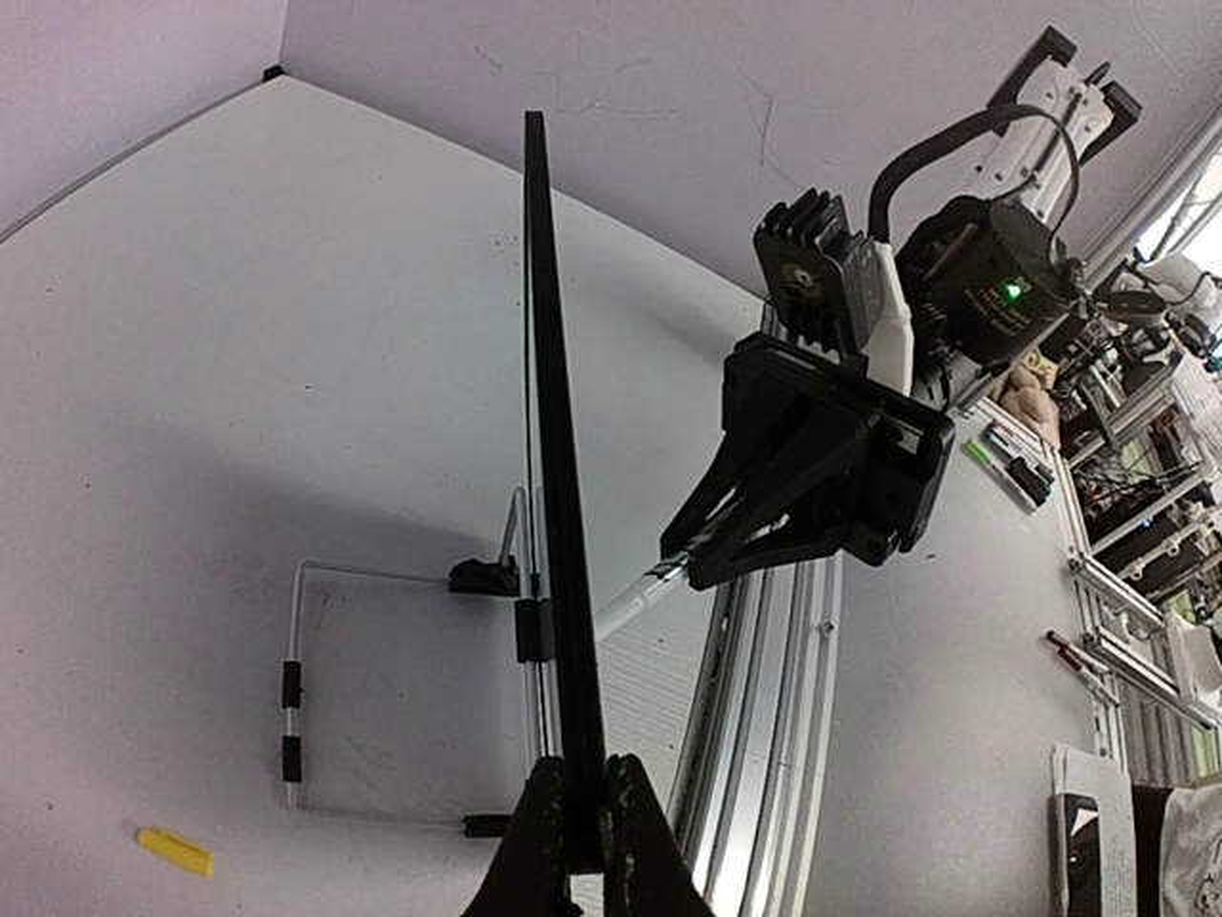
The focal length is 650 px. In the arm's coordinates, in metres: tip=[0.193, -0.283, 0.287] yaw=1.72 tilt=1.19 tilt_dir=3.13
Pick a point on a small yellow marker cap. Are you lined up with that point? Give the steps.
Small yellow marker cap: at (159, 841)
Spot straight below the gripper: (406, 860)
Error right in the image ~ -0.135 m
Error up in the image ~ -0.020 m, ignoring height (the point only appears above the landing spot because of the viewpoint)
Image right, in the arm's axes = (cos(yaw), sin(yaw)) = (cos(1.72), sin(1.72)) = (-0.149, 0.989)
Image up, in the arm's axes = (-sin(yaw), cos(yaw)) = (-0.989, -0.149)
Move = error right * image right + error up * image up = -0.135 * (-0.149, 0.989) + (-0.020) * (-0.989, -0.149) = (0.040, -0.131) m
New position = tip + move = (0.193, -0.283) + (0.040, -0.131) = (0.233, -0.414) m
Length of the move = sqrt(0.040**2 + (-0.131)**2) = 0.137 m
Lined up (within 0.02 m)? 0.137 >= 0.02, so no
